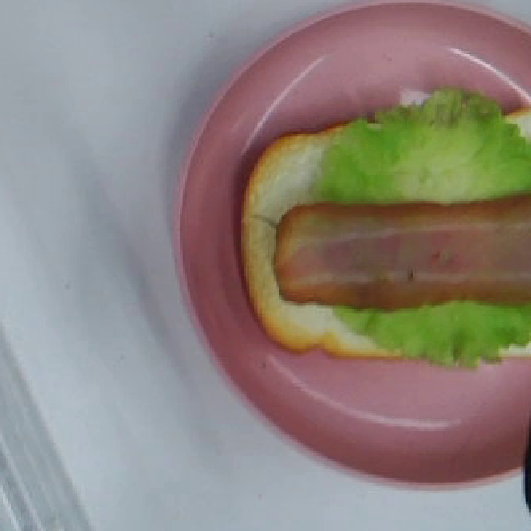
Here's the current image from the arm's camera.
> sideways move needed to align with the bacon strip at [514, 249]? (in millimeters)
129 to the right
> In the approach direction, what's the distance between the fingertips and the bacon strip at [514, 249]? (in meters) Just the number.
0.203
